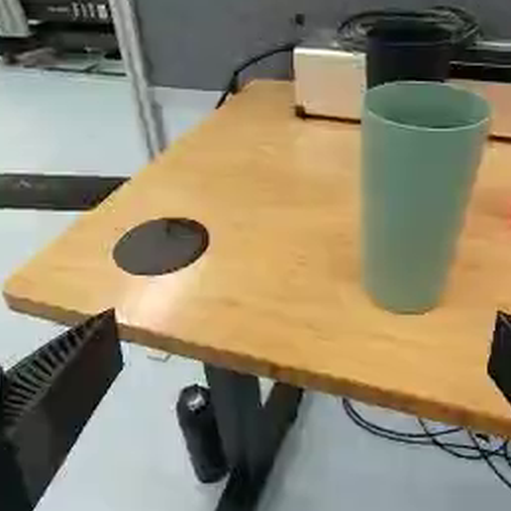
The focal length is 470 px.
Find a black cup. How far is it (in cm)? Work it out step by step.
Pixel: (405, 48)
Opposite edges: (367, 53), (452, 53)
Apparent size = 452 − 367 = 85 px
True size ≈ 8.4 cm
Distance from the camera = focal length × true size / apparent size = 470 × 8.4 / 85 = 46.4 cm
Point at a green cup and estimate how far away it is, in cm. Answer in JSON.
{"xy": [422, 131], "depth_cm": 28.6}
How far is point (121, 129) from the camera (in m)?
2.369
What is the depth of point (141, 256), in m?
0.456
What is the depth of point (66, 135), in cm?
235.1
